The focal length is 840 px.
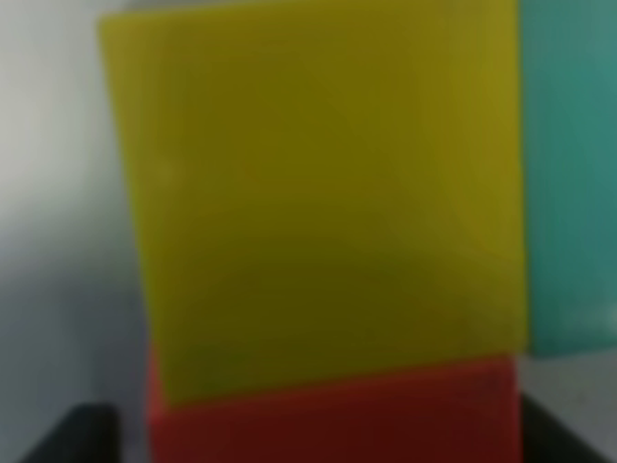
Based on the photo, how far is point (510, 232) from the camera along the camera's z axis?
0.317ft

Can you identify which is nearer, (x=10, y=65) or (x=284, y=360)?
(x=284, y=360)

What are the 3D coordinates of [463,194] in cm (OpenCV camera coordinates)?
(1.7, -0.4, 9.5)

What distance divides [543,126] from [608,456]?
4.2cm

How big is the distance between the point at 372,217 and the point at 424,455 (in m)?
0.028

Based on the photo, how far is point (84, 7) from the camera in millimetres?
113

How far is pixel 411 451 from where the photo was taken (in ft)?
0.317

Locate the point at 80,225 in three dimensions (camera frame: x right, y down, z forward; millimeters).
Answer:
(-33, -1, 119)

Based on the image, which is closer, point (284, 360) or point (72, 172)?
point (284, 360)

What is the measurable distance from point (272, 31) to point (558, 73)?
0.117 ft

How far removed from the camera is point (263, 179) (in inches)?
3.52

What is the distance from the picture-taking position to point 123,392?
12.6 cm

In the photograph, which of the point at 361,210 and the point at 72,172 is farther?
the point at 72,172

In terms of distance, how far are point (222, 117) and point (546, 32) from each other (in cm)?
4.1

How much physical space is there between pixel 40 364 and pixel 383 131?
0.065m

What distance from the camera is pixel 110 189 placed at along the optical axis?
0.119m

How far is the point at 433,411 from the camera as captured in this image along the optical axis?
0.316ft

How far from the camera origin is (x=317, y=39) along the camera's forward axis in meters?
0.091

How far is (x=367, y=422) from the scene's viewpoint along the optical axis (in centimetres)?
9.5

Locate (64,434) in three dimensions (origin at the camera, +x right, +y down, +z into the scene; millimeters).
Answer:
(-33, 27, 111)

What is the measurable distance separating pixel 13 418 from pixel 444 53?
72 mm
